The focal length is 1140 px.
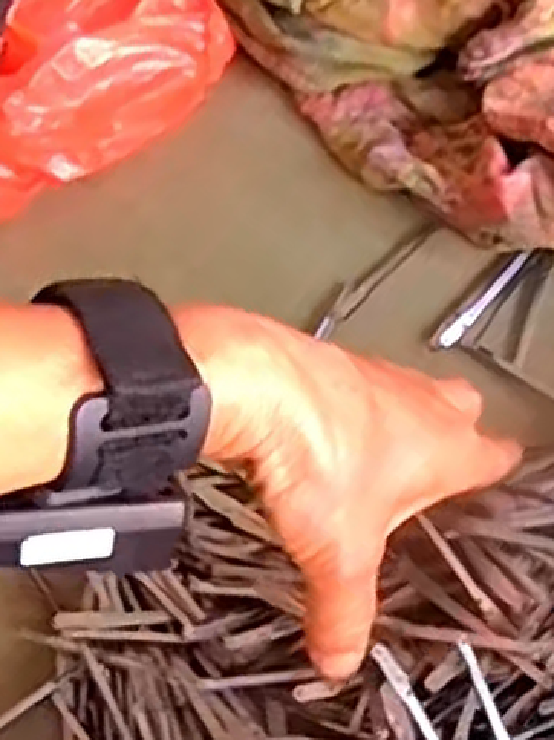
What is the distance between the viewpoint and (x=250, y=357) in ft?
0.951

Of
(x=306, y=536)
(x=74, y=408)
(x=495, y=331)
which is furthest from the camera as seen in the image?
(x=495, y=331)

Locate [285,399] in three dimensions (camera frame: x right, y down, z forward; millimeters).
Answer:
(2, 8, 295)

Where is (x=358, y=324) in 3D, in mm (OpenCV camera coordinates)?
(34, -19, 481)

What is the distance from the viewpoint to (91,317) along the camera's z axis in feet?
0.899

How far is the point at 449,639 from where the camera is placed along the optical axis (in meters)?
0.354

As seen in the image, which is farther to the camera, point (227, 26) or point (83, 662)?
point (227, 26)

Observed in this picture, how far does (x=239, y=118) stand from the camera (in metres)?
0.554

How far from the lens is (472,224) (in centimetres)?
48.6

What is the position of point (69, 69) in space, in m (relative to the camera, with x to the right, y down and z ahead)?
(-0.089, -0.129, 0.521)

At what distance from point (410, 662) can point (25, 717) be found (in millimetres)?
140

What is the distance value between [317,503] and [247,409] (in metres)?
0.036

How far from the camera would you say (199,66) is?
0.547 metres

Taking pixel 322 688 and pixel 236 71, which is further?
pixel 236 71

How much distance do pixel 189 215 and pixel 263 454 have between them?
238mm

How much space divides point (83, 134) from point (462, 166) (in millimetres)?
168

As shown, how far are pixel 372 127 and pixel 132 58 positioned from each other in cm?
11.0

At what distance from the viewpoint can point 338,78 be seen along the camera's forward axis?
543 millimetres

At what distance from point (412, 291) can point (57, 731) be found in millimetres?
229

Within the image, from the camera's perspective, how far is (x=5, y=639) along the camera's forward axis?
0.419m

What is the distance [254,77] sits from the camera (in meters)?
0.565

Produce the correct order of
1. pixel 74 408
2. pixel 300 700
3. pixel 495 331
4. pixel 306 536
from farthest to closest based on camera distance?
pixel 495 331
pixel 300 700
pixel 306 536
pixel 74 408
